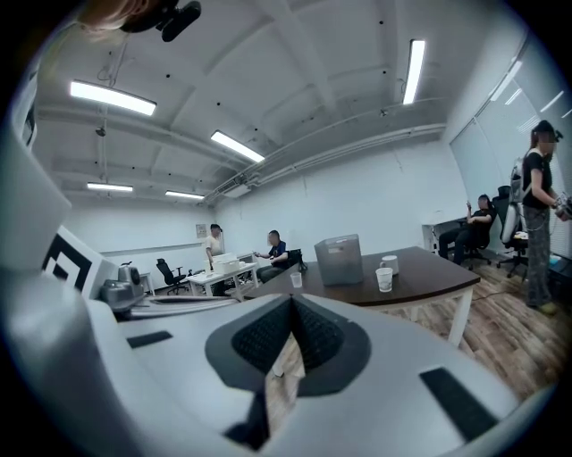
Input: How much farther off is pixel (340, 222) than the basket seen at (338, 260)? Round it.
Output: 2.6 m.
Input: Is pixel (411, 163) more distant from the camera than 1.7 m?
Output: Yep.
Input: Which would the camera see as farther away: pixel (384, 163) or pixel (264, 167)?
Output: Pixel (264, 167).
Input: Guess how far pixel (285, 119) is from the lens. Round it.
Output: 2.6 m.
Input: Estimate how far pixel (285, 119) lies from pixel (305, 206) in the physical scene. Round it.
Output: 2.3 m.
Input: For my depth test, please say which of pixel (305, 206) and pixel (359, 147) is the farther object.
Output: Pixel (305, 206).
Input: Kindly provide the distance between the basket seen at (338, 260) and pixel (340, 222). Round it.
Output: 2.7 m.
Input: Roughly how far is pixel (411, 163) from pixel (359, 147) in the actual scene? Round it.
Output: 1.3 m.
